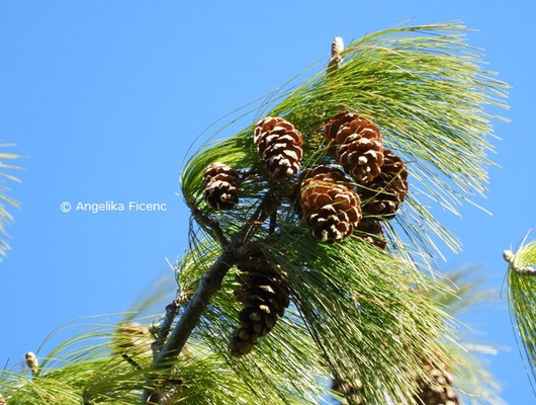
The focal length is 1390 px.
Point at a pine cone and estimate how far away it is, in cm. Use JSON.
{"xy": [257, 302], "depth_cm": 133.9}
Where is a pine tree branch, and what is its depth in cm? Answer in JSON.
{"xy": [210, 226], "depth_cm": 143.0}
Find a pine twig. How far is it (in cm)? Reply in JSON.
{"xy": [168, 322], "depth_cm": 148.8}
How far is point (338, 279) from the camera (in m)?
1.315
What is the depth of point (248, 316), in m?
1.340
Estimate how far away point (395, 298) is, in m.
1.315
